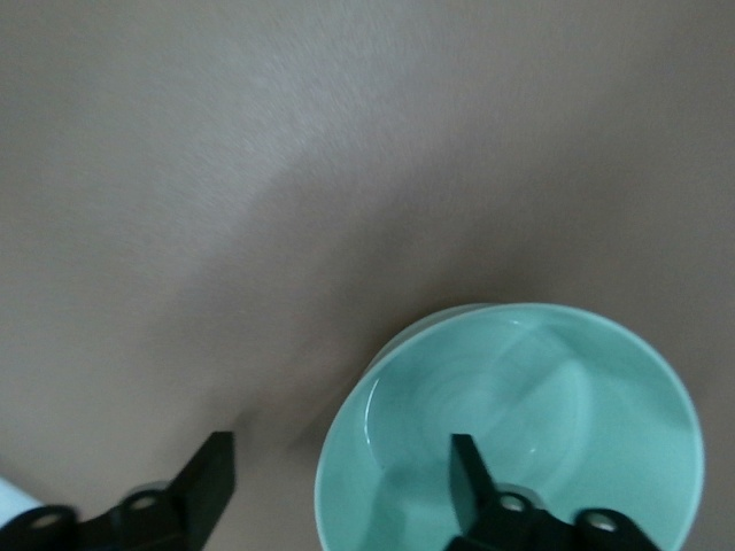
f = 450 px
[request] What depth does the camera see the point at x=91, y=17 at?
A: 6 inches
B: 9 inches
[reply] A
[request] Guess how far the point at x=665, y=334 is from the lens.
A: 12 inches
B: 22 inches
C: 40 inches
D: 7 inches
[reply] D
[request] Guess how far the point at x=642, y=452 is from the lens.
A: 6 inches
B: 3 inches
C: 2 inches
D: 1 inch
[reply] A
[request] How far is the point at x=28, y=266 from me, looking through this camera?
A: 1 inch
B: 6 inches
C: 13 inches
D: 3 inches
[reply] B
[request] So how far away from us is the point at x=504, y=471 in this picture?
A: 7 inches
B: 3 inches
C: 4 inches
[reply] A
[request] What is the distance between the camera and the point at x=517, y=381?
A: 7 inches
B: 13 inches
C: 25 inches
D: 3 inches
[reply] A
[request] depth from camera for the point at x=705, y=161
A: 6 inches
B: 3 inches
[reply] A
